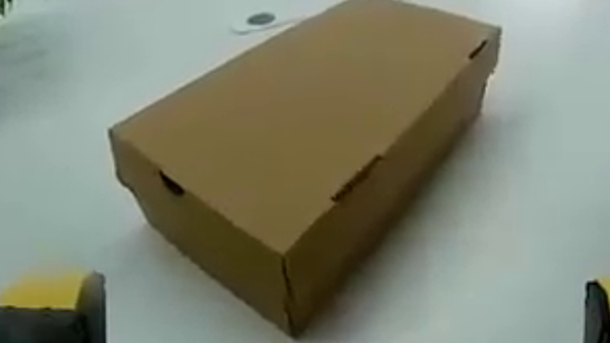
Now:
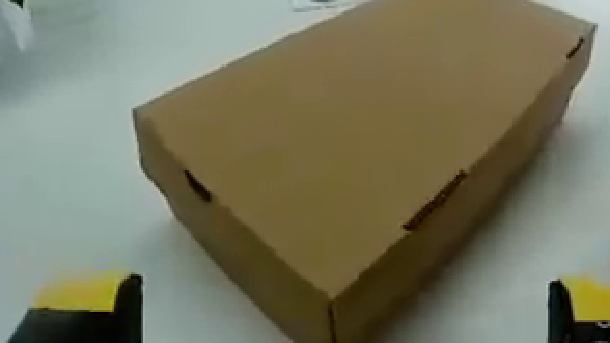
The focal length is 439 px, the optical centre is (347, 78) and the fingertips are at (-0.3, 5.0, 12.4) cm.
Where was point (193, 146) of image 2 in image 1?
[166, 150]
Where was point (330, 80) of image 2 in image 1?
[269, 92]
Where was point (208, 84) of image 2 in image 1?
[172, 102]
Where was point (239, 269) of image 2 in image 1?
[205, 255]
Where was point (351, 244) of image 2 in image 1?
[294, 213]
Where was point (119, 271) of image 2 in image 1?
[82, 270]
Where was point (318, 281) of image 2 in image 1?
[271, 243]
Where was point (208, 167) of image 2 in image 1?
[179, 167]
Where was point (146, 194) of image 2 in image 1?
[120, 205]
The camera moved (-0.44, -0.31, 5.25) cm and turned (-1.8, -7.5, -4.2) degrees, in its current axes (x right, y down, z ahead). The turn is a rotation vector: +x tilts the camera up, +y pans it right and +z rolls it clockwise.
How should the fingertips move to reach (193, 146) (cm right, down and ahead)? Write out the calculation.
In image 1: (166, 150)
Lens distortion: too large to triangulate
Estimated depth ≈ 19.2 cm
Right of the camera ≈ -7.1 cm
Down from the camera ≈ 3.1 cm
From the fingertips = (right, down, depth) − fingertips = (-7.1, 3.1, 19.2) − (-0.3, 5.0, 12.4) = (-6.8, -1.9, 6.8) cm
Between the fingers? no
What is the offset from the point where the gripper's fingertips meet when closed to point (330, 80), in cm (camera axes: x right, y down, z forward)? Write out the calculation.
In image 1: (269, 92)
Lens distortion: small
Corrected for the turn = (269, 92) rotated by (1.8, 7.5, 4.2) degrees = (327, 75)
Parallax in y = 75 − 80 = -5 px, too small to triangulate
Estimated depth ≈ 24.0 cm
Right of the camera = (x − centre x) × depth ÷ focal length = (330 − 347) × 24.0 ÷ 439 = -0.9 cm
Down from the camera = (y − centre y) × depth ÷ focal length = (80 − 78) × 24.0 ÷ 439 = 0.1 cm
From the fingertips = (right, down, depth) − fingertips = (-0.9, 0.1, 24.0) − (-0.3, 5.0, 12.4) = (-0.6, -4.9, 11.6) cm
Between the fingers? no
